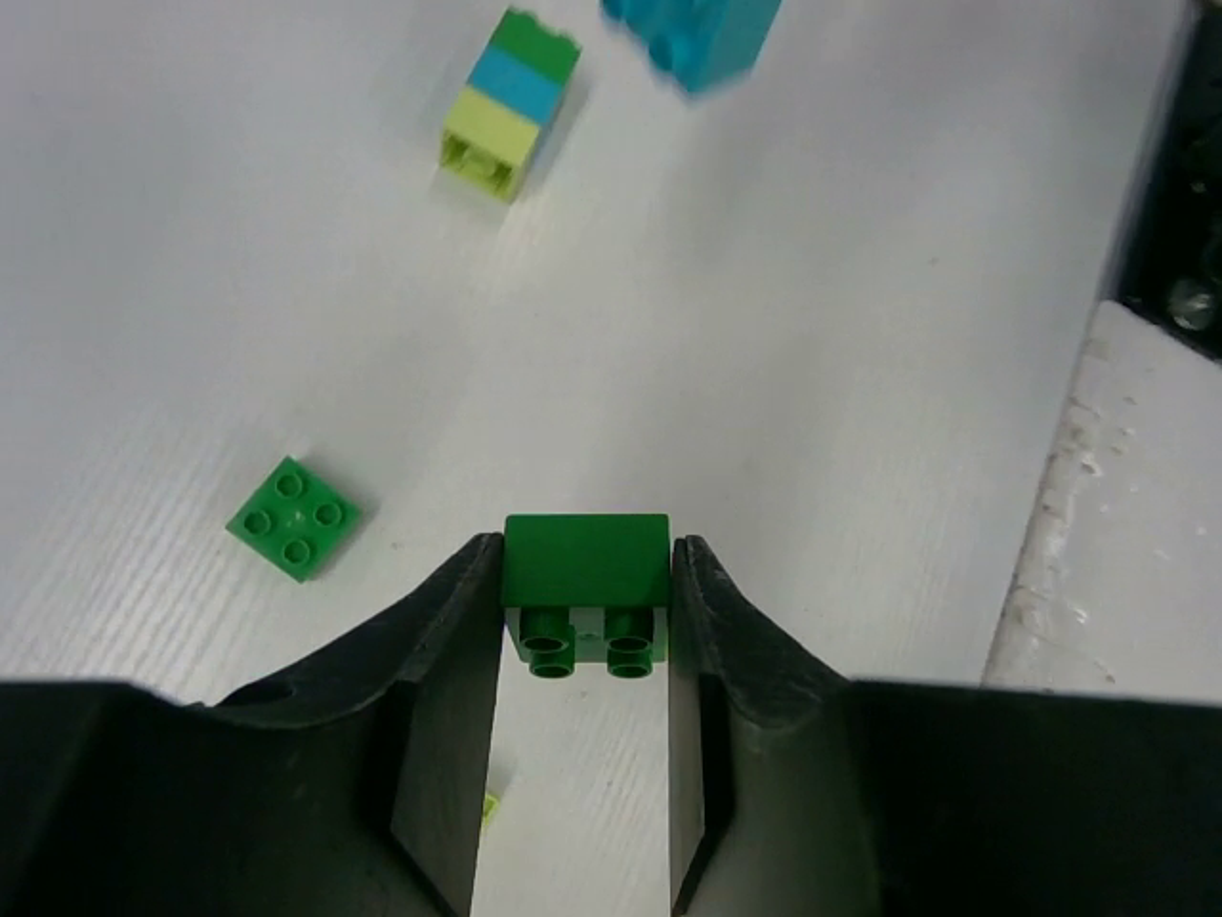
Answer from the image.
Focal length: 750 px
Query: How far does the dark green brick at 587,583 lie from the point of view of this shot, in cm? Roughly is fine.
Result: Approximately 13 cm.
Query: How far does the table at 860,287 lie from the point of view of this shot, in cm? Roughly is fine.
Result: Approximately 34 cm.
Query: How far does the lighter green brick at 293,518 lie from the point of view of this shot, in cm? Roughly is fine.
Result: Approximately 25 cm.
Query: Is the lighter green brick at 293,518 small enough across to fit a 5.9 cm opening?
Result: yes
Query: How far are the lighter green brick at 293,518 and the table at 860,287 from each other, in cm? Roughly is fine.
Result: Approximately 26 cm.
